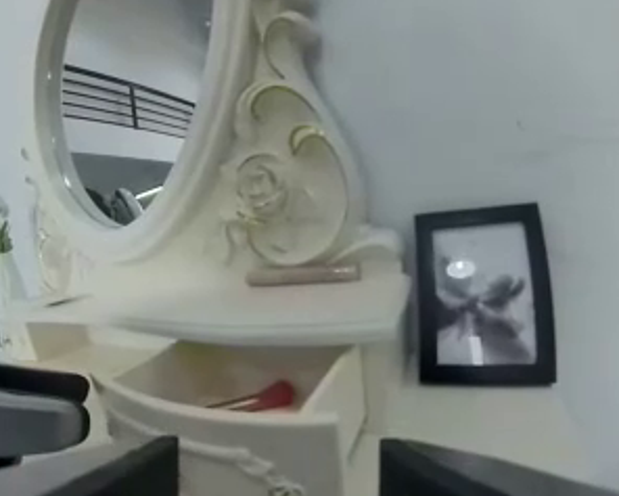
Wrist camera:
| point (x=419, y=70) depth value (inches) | 11.0 |
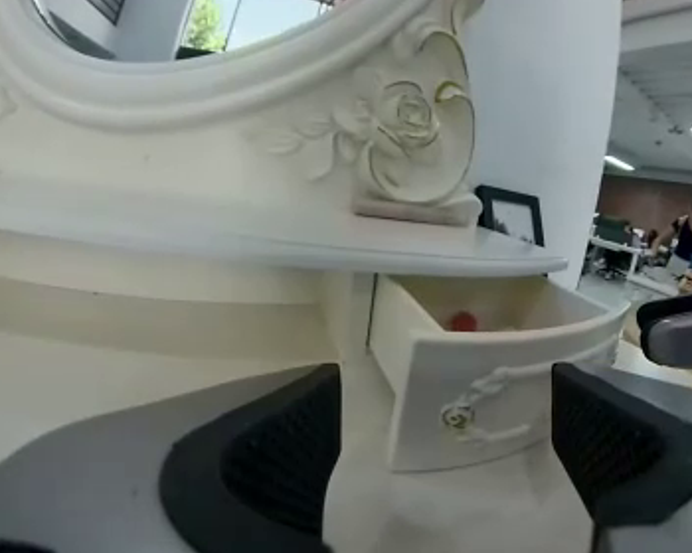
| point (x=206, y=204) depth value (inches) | 8.9 |
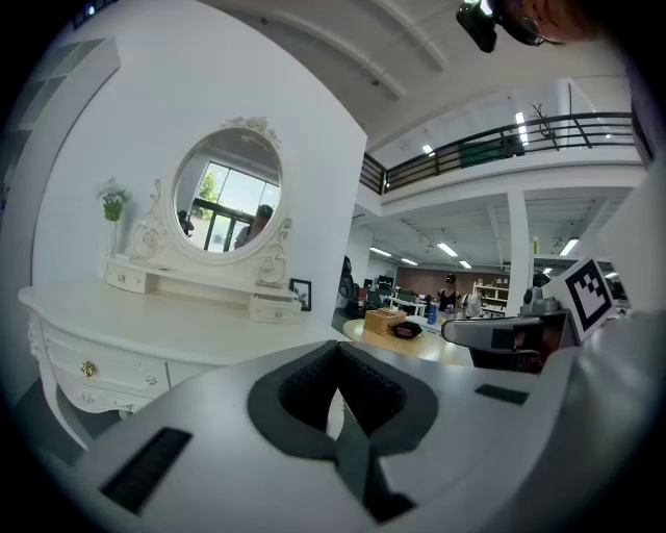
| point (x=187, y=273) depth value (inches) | 18.4 |
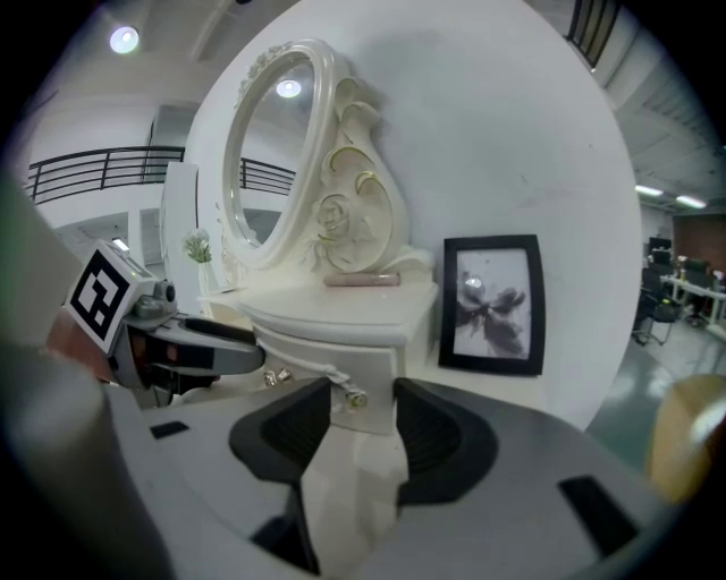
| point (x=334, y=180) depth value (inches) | 8.6 |
